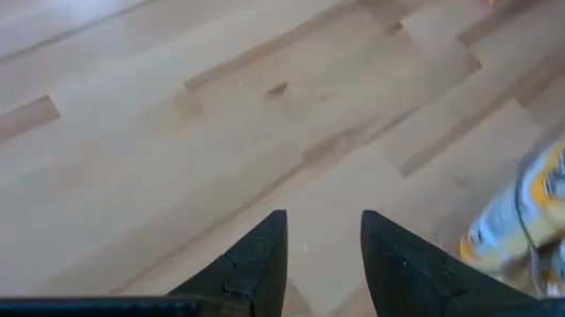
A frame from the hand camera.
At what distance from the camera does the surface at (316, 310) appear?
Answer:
25.1 cm.
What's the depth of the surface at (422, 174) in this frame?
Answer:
29.9 cm.
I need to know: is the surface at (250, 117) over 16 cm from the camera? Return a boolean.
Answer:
True
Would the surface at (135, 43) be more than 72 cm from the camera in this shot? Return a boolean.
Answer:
False
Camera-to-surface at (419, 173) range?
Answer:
29.9 cm.
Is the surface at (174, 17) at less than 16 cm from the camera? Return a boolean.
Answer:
False
